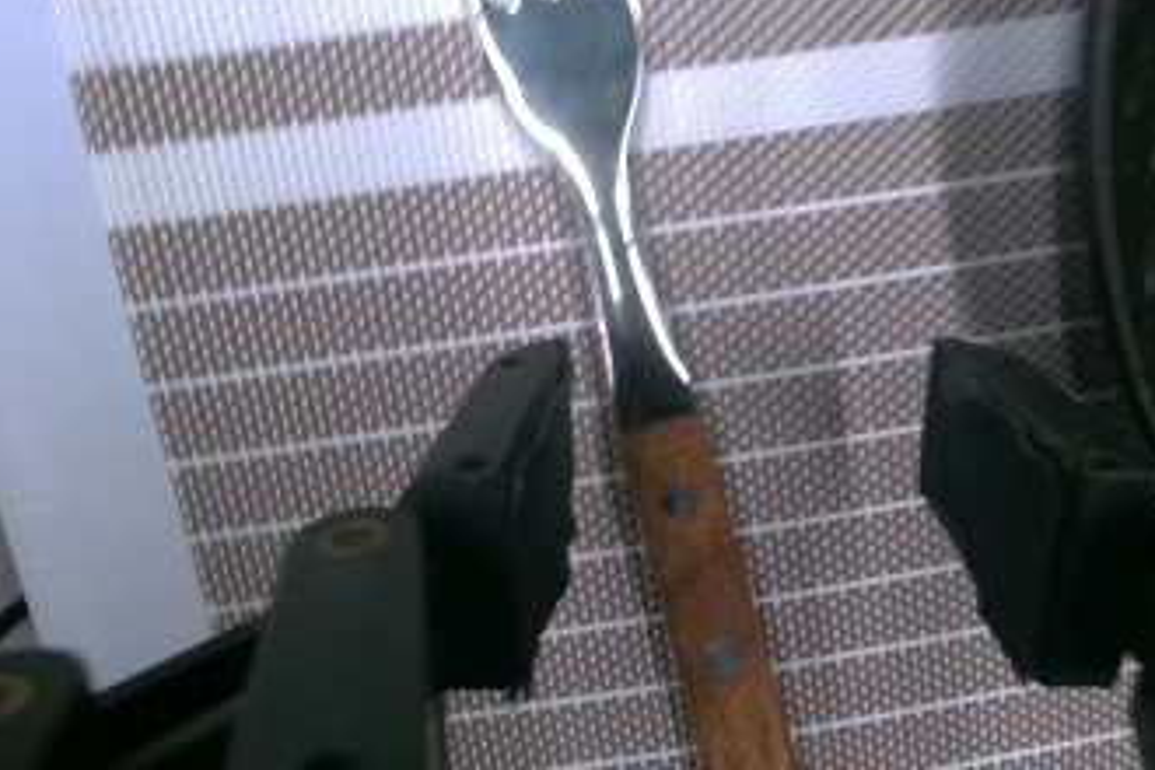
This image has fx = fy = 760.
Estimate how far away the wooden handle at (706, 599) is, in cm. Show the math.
Real size ≈ 1.3 cm
Endpoints: (668, 609), (746, 589)
Apparent size = √((746 - 668)² + (609 - 589)²) = 81 px
Distance from the camera = focal length · real size / apparent size = 760 · 1.3 / 81 = 12.2 cm
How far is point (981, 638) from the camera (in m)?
0.134
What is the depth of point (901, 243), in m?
0.122
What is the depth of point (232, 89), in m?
0.113
